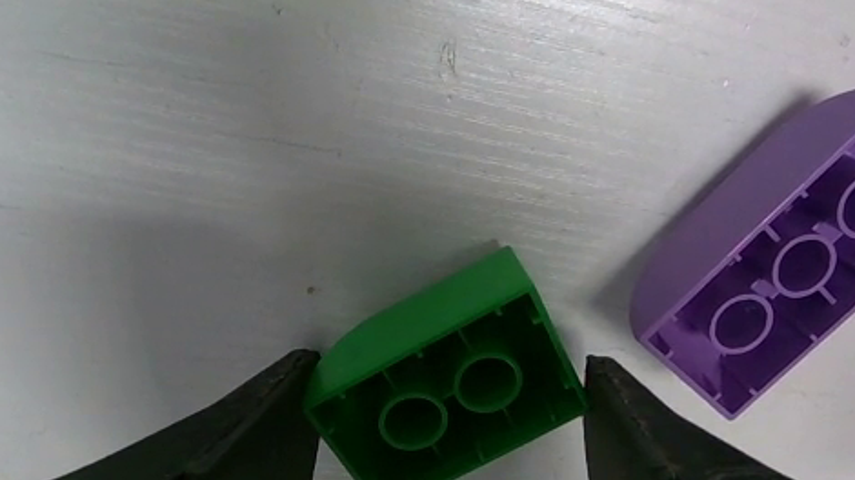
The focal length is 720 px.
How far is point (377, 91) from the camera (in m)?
0.130
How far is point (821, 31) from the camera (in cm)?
13.9
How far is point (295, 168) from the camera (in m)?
0.134
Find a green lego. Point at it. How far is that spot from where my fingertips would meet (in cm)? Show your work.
Where the fingertips would meet: pixel (451, 371), depth: about 14.9 cm
Green lego: pixel (457, 375), depth: about 13.1 cm
Ahead = object depth - fingertip depth = 13.1 - 14.9 = -1.8 cm
Right of the fingertips: about 0.2 cm
Down from the fingertips: about -0.1 cm
Total distance = sqrt(ahead^2 + right^2 + down^2) = sqrt((-1.8)^2 + 0.2^2 + (-0.1)^2) = 1.8 cm
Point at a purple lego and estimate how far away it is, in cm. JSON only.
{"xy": [852, 188], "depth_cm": 13.0}
